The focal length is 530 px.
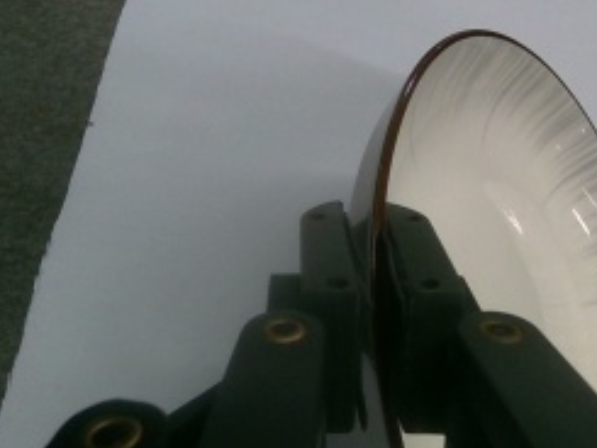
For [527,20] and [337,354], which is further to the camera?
[527,20]

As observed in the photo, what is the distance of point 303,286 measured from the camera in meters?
0.079

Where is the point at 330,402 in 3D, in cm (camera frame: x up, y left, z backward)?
(-2.6, -0.5, -7.7)

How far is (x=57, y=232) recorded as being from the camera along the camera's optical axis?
15.5 centimetres

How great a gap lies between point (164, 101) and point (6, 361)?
646 millimetres

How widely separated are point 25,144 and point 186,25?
28.03 inches

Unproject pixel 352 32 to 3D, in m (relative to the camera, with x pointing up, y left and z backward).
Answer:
(0.091, -0.025, -0.247)

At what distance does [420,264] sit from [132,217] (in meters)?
0.111

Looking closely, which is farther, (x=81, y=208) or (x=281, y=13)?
(x=281, y=13)

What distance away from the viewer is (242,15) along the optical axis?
8.69 inches

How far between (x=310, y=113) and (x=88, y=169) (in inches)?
3.56

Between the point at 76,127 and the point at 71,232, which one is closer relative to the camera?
the point at 71,232

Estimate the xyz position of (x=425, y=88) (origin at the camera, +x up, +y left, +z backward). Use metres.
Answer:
(0.043, -0.040, -0.164)

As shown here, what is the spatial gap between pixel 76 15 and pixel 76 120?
0.223 meters

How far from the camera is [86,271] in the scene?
0.154 metres

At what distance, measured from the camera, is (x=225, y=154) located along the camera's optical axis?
190 mm

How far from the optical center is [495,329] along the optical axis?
0.071 m

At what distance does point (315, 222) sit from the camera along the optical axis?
0.101 metres

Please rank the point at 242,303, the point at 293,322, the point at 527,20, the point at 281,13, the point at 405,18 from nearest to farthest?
the point at 293,322, the point at 242,303, the point at 281,13, the point at 405,18, the point at 527,20

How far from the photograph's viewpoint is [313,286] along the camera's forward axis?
3.11 inches

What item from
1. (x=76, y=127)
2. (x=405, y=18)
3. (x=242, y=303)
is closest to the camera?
(x=242, y=303)

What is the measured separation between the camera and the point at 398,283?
0.262 ft

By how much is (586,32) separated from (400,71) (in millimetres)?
194
